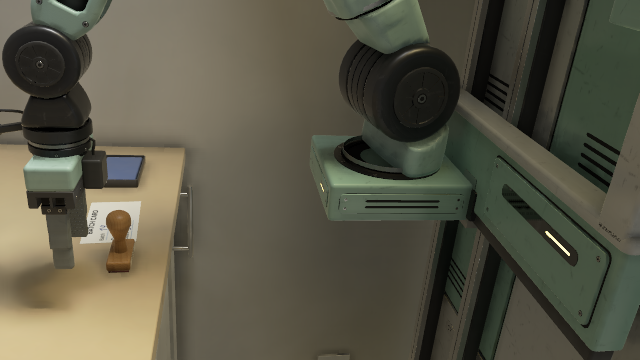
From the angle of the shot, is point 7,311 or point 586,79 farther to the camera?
point 7,311

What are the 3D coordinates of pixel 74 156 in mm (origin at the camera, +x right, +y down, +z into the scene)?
(-264, -25, 611)

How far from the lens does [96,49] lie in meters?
1.05

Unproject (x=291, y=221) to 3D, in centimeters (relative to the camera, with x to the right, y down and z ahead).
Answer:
(-6.4, 9.3, 126.8)

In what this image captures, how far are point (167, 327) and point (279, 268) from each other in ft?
0.91

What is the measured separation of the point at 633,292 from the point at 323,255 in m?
0.90

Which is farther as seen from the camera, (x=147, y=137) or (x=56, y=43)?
(x=147, y=137)

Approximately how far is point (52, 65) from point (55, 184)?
0.12 meters

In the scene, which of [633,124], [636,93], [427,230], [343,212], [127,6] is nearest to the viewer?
[633,124]

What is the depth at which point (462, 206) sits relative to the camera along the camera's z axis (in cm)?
70.5

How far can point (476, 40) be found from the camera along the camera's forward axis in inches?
30.21

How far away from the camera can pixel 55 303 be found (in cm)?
67.8

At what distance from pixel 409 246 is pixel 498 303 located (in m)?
0.59

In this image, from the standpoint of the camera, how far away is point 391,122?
2.184 ft

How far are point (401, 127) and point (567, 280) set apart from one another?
0.849 feet

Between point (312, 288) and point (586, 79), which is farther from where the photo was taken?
point (312, 288)

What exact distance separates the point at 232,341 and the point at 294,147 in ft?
1.72

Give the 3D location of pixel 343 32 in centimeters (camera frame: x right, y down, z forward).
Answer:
(4.6, -28.8, 110.7)

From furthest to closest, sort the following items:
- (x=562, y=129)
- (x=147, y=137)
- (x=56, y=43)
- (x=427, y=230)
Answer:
1. (x=427, y=230)
2. (x=147, y=137)
3. (x=562, y=129)
4. (x=56, y=43)

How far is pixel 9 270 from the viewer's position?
73.0 centimetres

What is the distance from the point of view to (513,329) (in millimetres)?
720

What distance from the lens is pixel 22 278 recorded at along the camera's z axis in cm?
71.7

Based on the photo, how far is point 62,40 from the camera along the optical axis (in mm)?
550
